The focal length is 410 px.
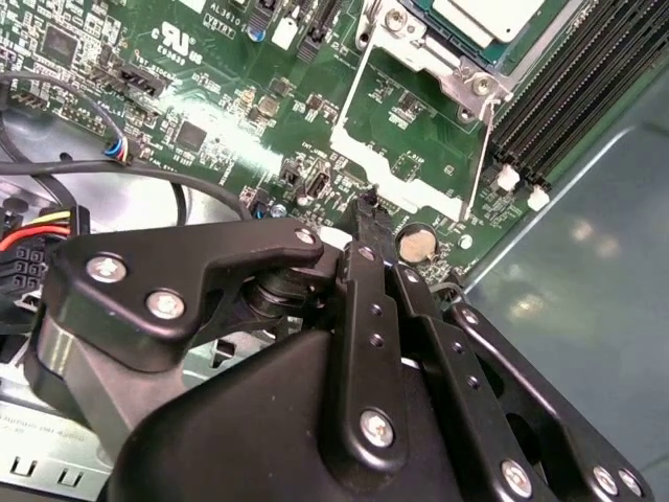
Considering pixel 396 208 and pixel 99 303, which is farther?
pixel 396 208

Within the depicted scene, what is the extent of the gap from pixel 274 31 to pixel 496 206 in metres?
0.135

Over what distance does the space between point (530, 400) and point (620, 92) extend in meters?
0.158

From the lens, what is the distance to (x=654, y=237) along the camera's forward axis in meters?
0.155

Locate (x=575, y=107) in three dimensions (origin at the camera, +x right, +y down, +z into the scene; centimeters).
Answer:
(11.0, -6.4, 18.6)

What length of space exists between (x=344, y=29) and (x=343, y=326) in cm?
13.1

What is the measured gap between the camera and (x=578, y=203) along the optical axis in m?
0.193

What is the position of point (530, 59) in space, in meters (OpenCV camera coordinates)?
(0.084, -0.081, 0.174)

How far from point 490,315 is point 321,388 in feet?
0.524

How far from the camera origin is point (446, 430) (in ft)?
0.254

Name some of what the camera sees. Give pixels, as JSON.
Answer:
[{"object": "thin wire lever", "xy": [482, 157]}]

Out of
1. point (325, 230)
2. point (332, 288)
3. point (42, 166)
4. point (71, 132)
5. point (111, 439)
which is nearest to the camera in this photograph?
point (111, 439)

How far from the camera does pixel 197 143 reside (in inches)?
7.35

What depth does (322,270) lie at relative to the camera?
0.115 m

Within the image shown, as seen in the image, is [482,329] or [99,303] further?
[482,329]

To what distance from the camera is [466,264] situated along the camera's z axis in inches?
9.15

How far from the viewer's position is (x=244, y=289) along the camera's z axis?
113mm

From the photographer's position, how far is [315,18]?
0.158 metres
